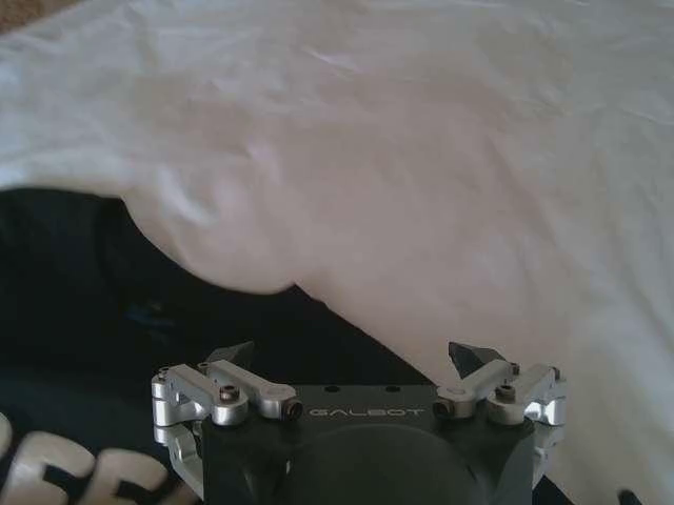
Please report how much more distance separates the camera from point (40, 43) than from point (634, 296). In centimeters, please. Round it. 23 centimetres
point (291, 48) or point (211, 175) nearer to camera Point (211, 175)
Please determine whether the white sheet @ (441, 179) is closer to the camera than point (125, 447). Write 1 for yes and 0 for no. 0
What's the distance from my viewpoint to point (376, 176) in centimeters? Round it. 37 centimetres
Estimate, in the real 3D scene, the distance from point (125, 447) to point (423, 179). In centimeters, please. Round it. 30 centimetres
dist the white sheet @ (441, 179) to point (291, 48) in centimeters? Round it. 28 centimetres
Compute the depth of point (423, 179) in camera coordinates. In centimeters, please. Round it. 37 centimetres
